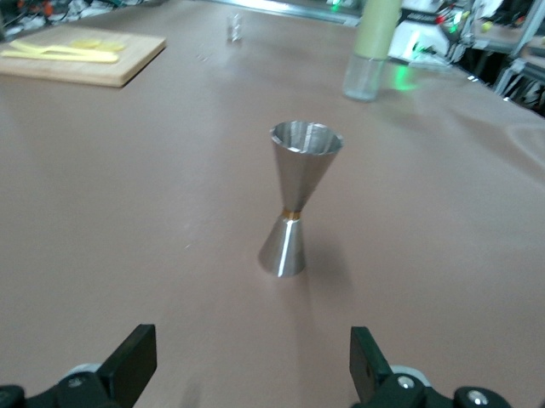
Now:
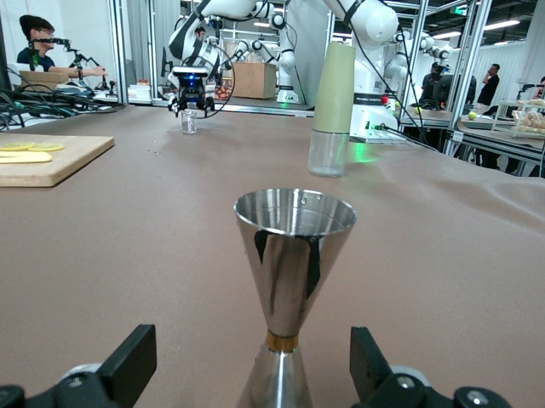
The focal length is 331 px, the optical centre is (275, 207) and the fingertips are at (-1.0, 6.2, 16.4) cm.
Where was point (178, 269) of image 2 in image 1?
[221, 165]
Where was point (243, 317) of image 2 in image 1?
[267, 202]
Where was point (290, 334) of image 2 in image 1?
[297, 208]
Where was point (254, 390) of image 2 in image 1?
[271, 239]
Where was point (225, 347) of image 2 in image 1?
[253, 219]
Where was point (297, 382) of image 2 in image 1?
[297, 242]
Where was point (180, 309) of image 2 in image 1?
[221, 194]
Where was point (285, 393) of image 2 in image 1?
[289, 246]
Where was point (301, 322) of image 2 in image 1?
[303, 204]
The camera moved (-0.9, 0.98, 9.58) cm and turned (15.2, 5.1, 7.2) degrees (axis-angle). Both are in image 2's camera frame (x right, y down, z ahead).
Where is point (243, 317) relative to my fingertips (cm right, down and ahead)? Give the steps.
Same point in image 1: (267, 202)
Lens distortion: small
With the camera's turn undone = (267, 202) rotated by (-15.2, -5.1, -7.2) degrees = (242, 295)
Parallax in y = 295 - 317 = -22 px
Pixels from centre = 295 - 207 = 88 px
Depth = (focal length × move down - pixels from centre × move ahead) / parallax = (331 × 0.98 - 88 × 9.58) / (-22) = (324.38 - 843.04) / (-22) = -518.66 / (-22) = 23.6 cm
Right of the camera = (x - centre x) × depth / focal length = (243 - 275) × 23.6 / 331 = -2.3 cm
Down from the camera = (y - centre y) × depth / focal length = (317 - 207) × 23.6 / 331 = 7.8 cm
From the fingertips = (right, down, depth) - fingertips = (-2.3, 7.8, 23.6) - (-1.0, 6.2, 16.4) = (-1.3, 1.6, 7.2) cm
If I closed now, would that point be between the fingertips? no
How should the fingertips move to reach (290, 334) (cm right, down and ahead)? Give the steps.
Same point in image 1: (297, 208)
Lens distortion: small
With the camera's turn undone = (297, 208) rotated by (-15.2, -5.1, -7.2) degrees = (273, 297)
Parallax in y = 297 - 334 = -37 px
Pixels from centre = 297 - 207 = 90 px
Depth = (focal length × move down - pixels from centre × move ahead) / parallax = (331 × 0.98 - 90 × 9.58) / (-37) = (324.38 - 862.2) / (-37) = -537.82 / (-37) = 14.5 cm
Right of the camera = (x - centre x) × depth / focal length = (290 - 275) × 14.5 / 331 = 0.7 cm
Down from the camera = (y - centre y) × depth / focal length = (334 - 207) × 14.5 / 331 = 5.6 cm
From the fingertips = (right, down, depth) - fingertips = (0.7, 5.6, 14.5) - (-1.0, 6.2, 16.4) = (1.7, -0.6, -1.9) cm
If I closed now, would that point be between the fingertips? yes
